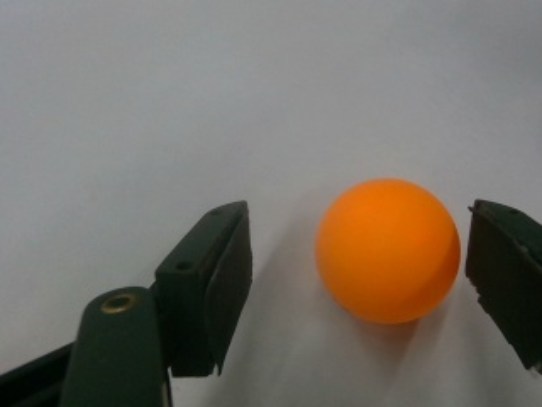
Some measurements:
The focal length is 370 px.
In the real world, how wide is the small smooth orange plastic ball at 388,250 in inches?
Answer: 1.5
